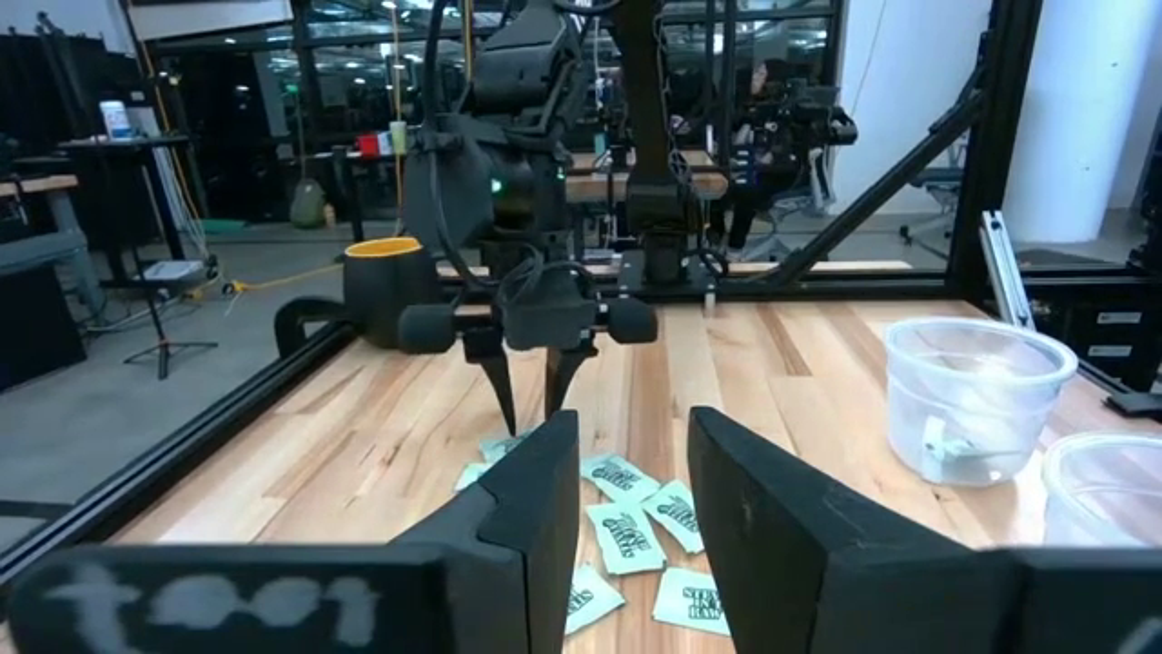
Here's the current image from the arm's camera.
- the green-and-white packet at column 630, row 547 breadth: 33 mm.
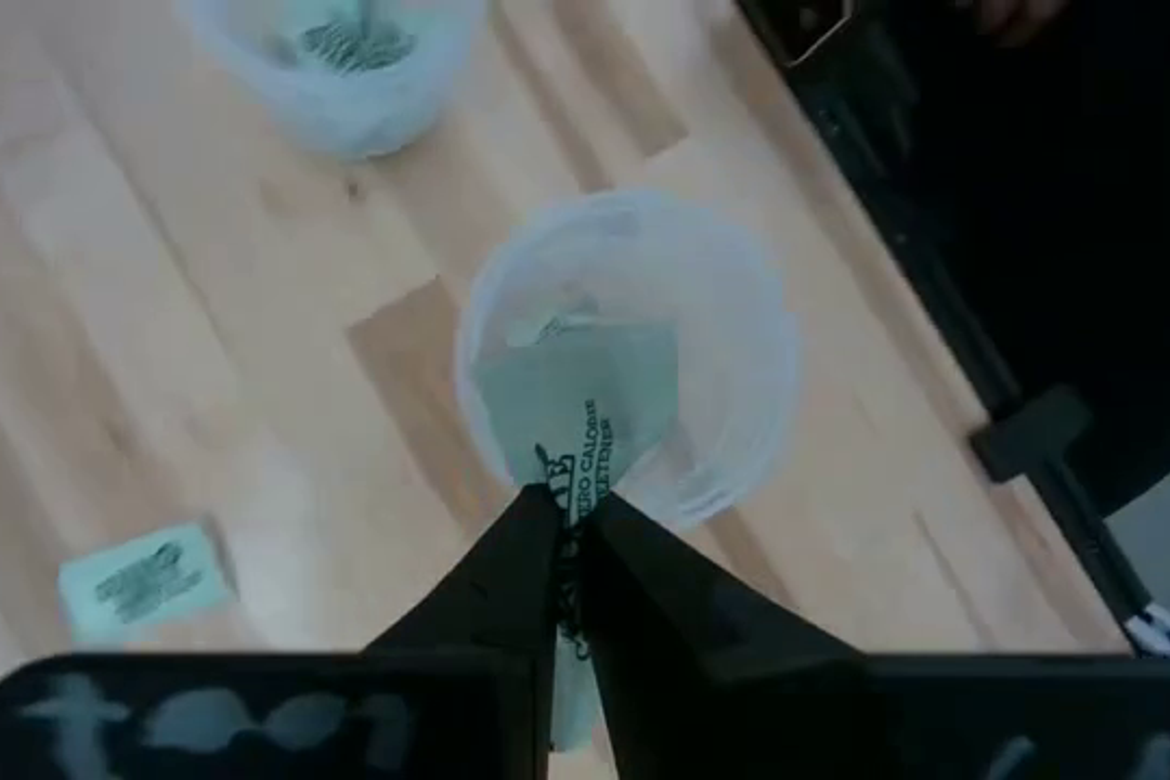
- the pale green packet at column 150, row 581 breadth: 34 mm.
